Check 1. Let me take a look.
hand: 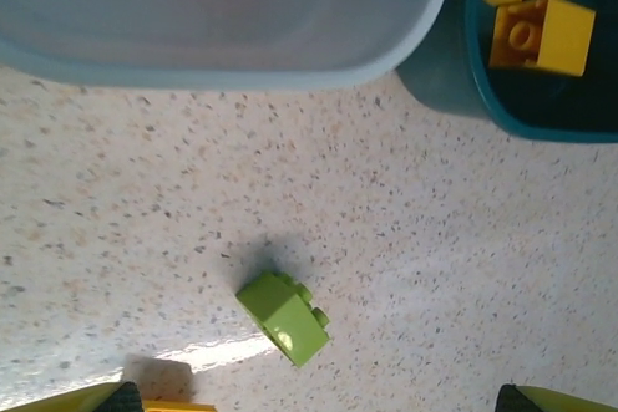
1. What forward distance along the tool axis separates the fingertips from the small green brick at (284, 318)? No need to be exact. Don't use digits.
Ninety-six millimetres
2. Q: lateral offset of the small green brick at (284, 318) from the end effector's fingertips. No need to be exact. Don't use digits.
Left: fourteen millimetres
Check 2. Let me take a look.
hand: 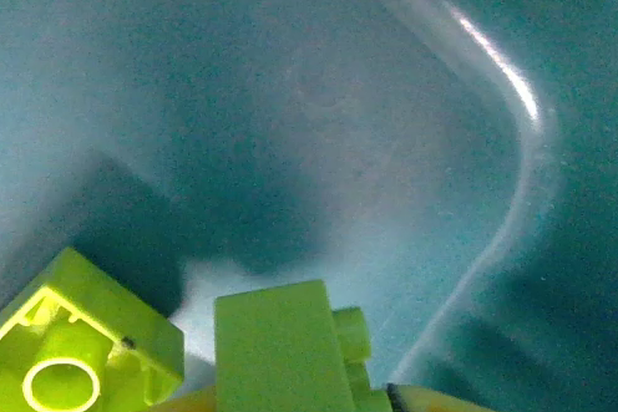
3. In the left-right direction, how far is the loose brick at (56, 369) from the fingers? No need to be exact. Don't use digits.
Left: fifty-four millimetres
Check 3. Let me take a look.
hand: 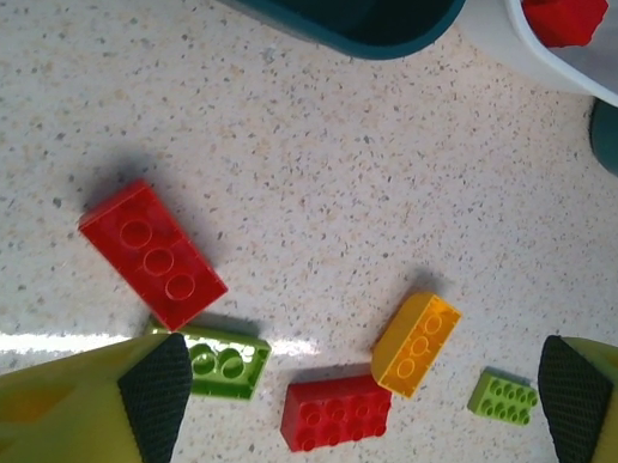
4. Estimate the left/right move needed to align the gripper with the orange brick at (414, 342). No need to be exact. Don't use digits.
Right: thirty-one millimetres
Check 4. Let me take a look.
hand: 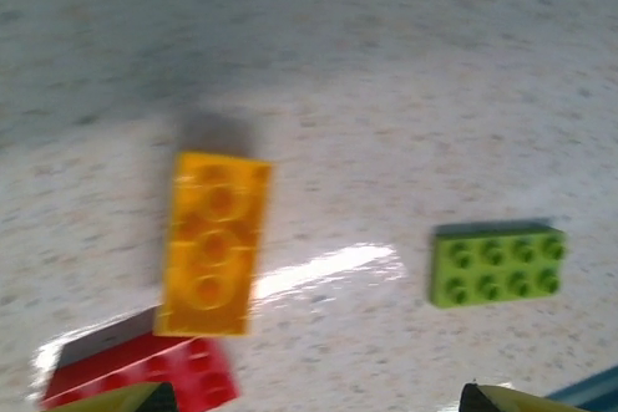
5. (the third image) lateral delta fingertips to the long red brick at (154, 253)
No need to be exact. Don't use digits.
Left: ninety-two millimetres
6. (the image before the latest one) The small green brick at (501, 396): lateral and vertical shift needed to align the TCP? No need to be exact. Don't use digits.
Right: one hundred six millimetres; down: two hundred thirty-four millimetres
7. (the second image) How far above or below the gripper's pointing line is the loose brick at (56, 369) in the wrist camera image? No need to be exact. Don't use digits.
Up: three millimetres
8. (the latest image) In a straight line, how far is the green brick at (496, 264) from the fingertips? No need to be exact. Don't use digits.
One hundred forty-two millimetres
